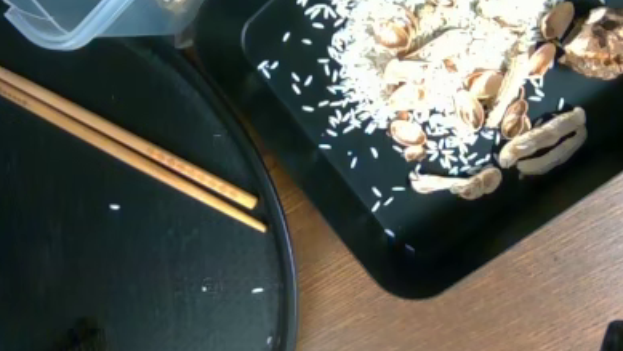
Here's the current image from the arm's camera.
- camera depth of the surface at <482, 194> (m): 0.279
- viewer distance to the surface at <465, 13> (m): 0.259
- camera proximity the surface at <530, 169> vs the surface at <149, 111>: surface at <530, 169>
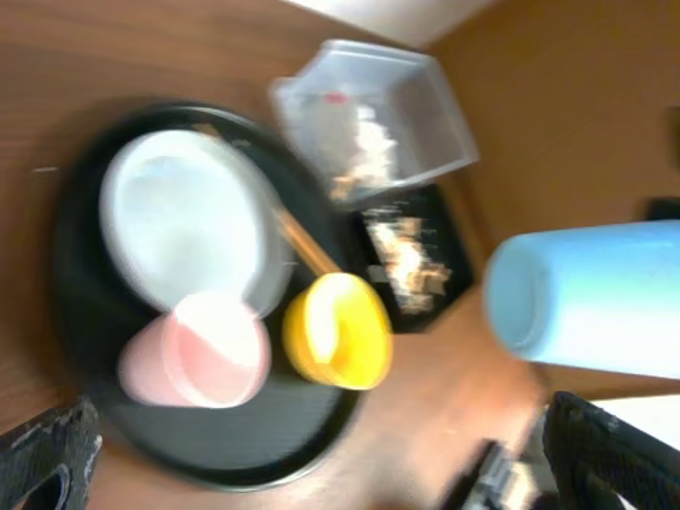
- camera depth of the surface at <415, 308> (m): 0.665
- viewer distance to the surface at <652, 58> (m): 0.772
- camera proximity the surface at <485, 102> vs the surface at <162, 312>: surface at <162, 312>
